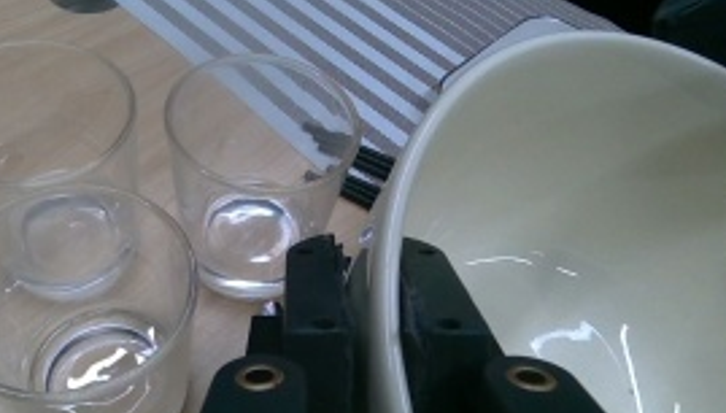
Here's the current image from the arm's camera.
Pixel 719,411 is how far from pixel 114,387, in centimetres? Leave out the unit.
17.2
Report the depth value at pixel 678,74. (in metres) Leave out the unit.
0.150
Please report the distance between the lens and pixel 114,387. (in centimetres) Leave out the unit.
14.7
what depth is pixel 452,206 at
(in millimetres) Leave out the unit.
170
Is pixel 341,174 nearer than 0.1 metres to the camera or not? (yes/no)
no
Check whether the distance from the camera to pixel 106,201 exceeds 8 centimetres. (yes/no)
yes
